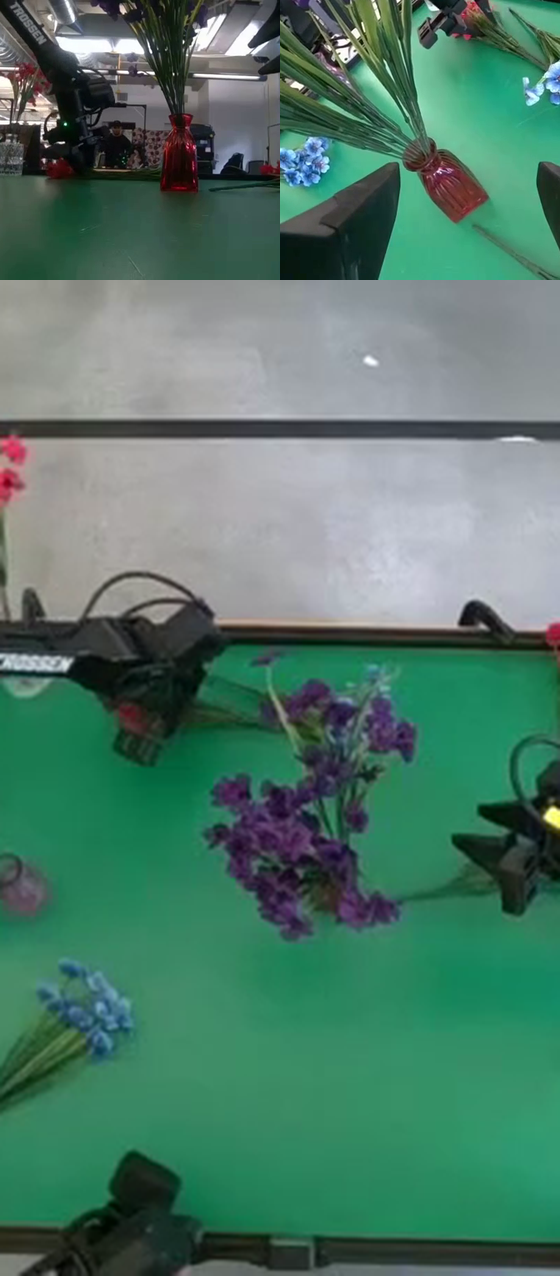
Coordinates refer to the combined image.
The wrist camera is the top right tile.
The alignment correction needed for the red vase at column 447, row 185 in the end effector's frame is eight millimetres left and ninety-seven millimetres down.
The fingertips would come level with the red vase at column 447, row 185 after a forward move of one hundred forty-four millimetres.
